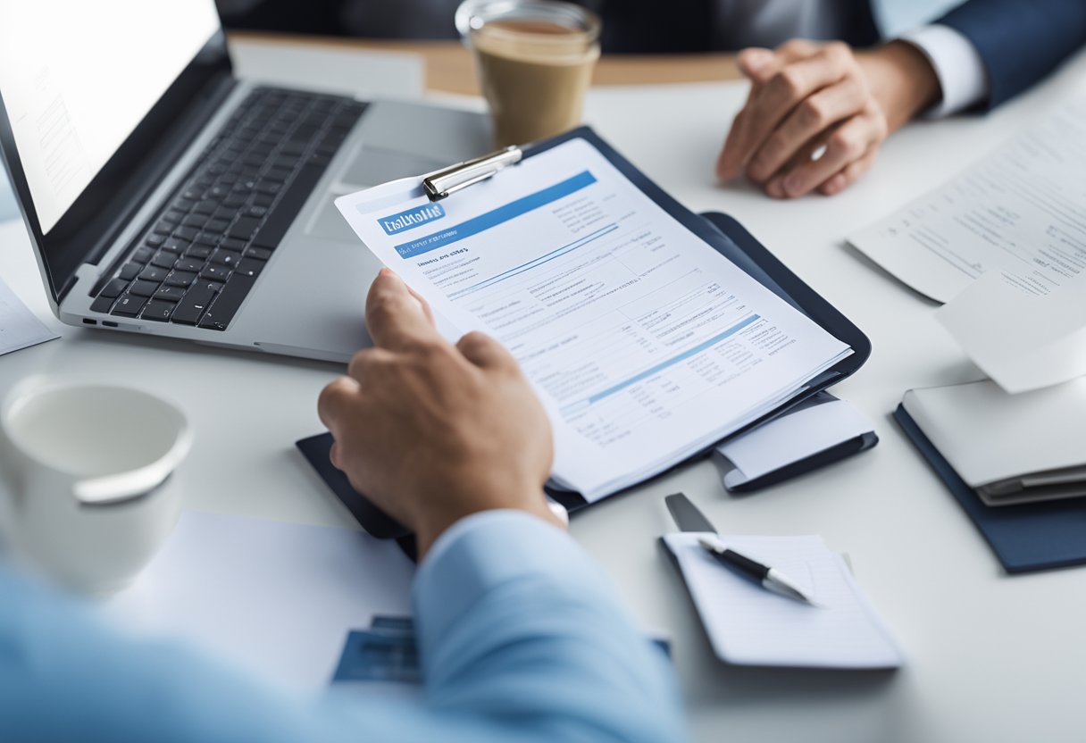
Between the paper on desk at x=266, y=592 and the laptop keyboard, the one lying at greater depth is the laptop keyboard.
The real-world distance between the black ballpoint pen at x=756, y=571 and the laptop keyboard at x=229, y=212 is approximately 502 mm.
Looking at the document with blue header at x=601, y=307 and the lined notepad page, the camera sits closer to the lined notepad page.
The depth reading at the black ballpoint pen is 874 mm.
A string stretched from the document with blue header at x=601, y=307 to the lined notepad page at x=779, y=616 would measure 269 mm.
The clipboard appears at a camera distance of 1130 mm.
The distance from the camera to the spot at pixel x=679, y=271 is 1077 mm.
